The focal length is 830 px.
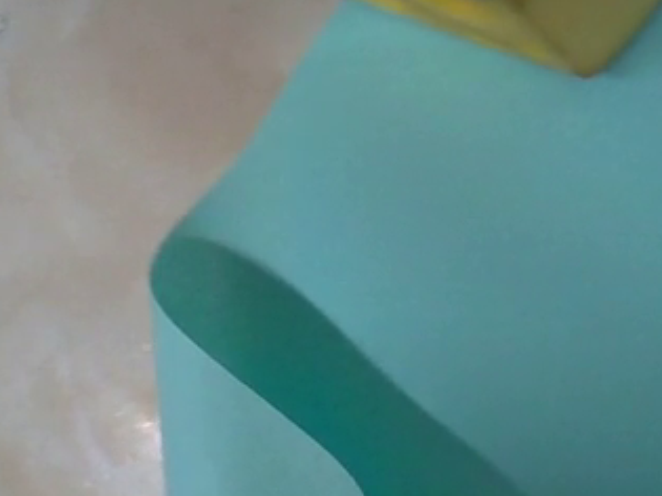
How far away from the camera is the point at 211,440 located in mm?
111

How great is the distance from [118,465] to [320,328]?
4.0 centimetres

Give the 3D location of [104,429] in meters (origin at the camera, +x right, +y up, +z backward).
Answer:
(-0.035, -0.028, -0.127)

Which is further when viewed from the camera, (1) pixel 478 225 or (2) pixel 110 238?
(2) pixel 110 238

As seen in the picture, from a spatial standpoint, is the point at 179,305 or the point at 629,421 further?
the point at 179,305

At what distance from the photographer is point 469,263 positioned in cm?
10.6

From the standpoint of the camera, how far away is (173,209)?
12.7cm

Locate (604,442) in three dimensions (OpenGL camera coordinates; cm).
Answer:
(3.3, -2.3, -9.7)

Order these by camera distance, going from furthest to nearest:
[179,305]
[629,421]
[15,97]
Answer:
[15,97] → [179,305] → [629,421]

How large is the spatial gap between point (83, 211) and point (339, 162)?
45 mm

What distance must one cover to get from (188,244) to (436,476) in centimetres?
5.0

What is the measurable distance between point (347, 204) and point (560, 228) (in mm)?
29

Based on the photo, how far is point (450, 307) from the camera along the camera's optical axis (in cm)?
10.7

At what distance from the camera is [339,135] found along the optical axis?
0.12 meters

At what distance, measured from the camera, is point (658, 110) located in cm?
10.1

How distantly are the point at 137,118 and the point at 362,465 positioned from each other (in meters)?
0.07

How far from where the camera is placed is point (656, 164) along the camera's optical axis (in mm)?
100

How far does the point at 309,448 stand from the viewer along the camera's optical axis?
4.11 inches

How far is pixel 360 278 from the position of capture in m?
0.11

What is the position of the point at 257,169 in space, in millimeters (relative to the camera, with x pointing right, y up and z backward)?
(-11, 11, -122)

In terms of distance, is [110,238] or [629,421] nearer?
[629,421]

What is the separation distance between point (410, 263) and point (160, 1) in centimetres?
6.0

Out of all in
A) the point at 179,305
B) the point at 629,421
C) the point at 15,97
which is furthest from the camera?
the point at 15,97
